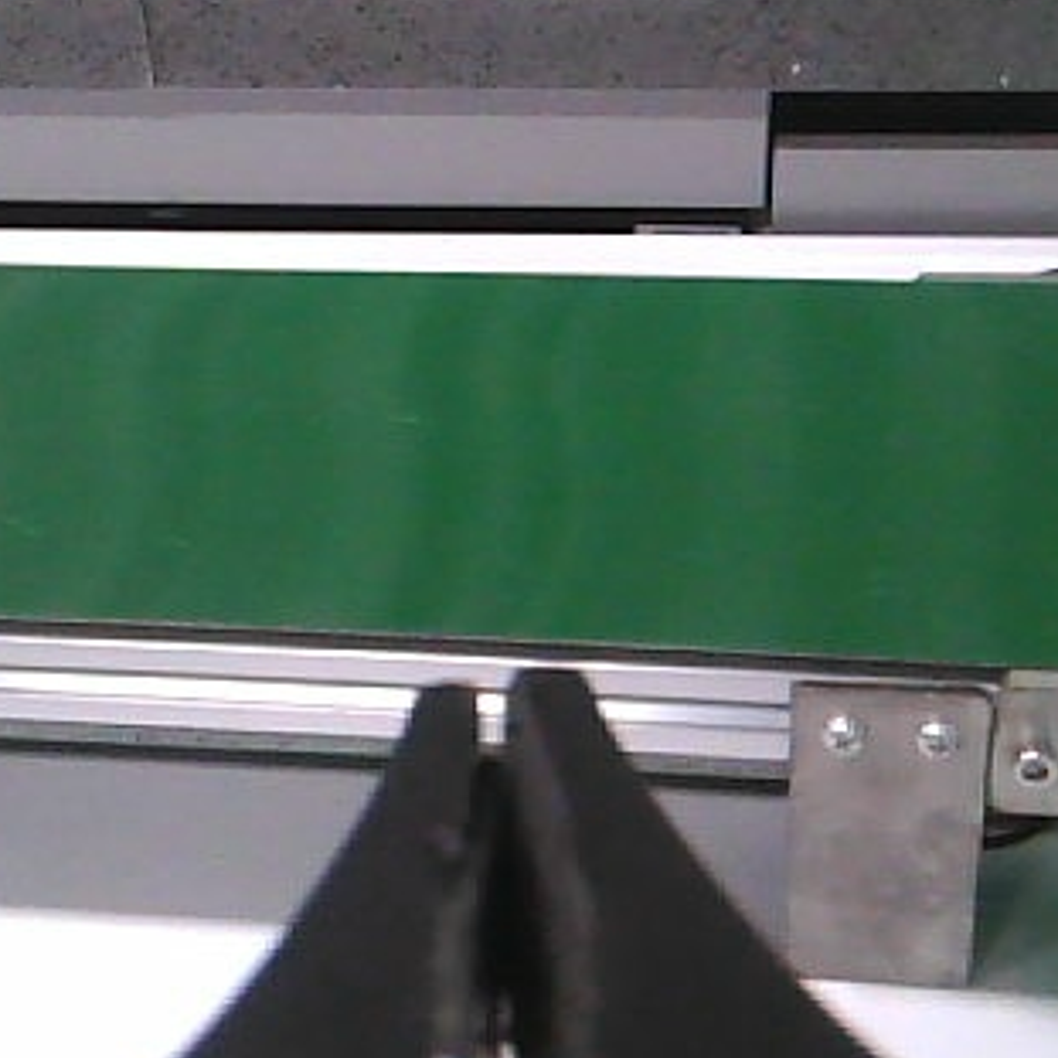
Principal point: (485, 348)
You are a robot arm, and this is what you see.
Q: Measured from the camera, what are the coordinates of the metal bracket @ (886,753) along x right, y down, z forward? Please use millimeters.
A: (70, 71, 294)
